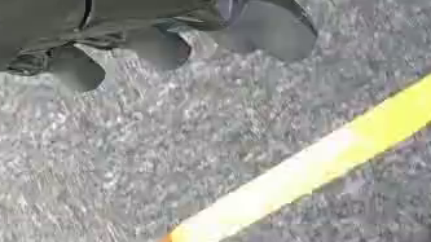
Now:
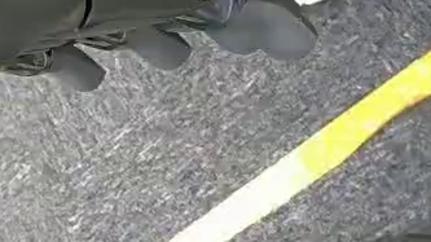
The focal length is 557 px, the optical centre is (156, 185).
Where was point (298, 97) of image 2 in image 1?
[366, 62]
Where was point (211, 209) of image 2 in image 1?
[258, 175]
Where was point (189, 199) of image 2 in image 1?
[235, 164]
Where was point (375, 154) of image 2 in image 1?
out of view
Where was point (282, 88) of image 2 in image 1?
[349, 51]
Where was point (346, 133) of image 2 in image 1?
[416, 106]
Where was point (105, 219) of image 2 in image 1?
[144, 177]
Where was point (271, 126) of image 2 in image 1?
[332, 91]
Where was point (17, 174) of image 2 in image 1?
[52, 123]
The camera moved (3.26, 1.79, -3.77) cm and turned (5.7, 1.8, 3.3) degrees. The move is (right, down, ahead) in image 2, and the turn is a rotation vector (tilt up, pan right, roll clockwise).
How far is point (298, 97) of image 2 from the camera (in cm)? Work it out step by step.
Same point in image 1: (366, 62)
Lens distortion: small
Corrected for the turn = (366, 62) rotated by (-5.7, -1.8, -3.3) degrees = (337, 109)
Shift in x = 337 - 298 = 39 px
Pixels from centre = 337 - 156 = 181 px
Depth = (focal length * move right - pixels from centre * move ahead) / shift = (557 * 3.26 - 181 * (-3.77)) / 39 = (1815.82 - (-682.37)) / 39 = 2498.19 / 39 = 64.1 cm
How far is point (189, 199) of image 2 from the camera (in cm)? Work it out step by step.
Same point in image 1: (235, 164)
Lens distortion: small
Corrected for the turn = (235, 164) rotated by (-5.7, -1.8, -3.3) degrees = (218, 215)
Shift in x = 218 - 189 = 29 px
Pixels from centre = 218 - 156 = 62 px
Depth = (focal length * move right - pixels from centre * move ahead) / shift = (557 * 3.26 - 62 * (-3.77)) / 29 = (1815.82 - (-233.74)) / 29 = 2049.56 / 29 = 70.7 cm
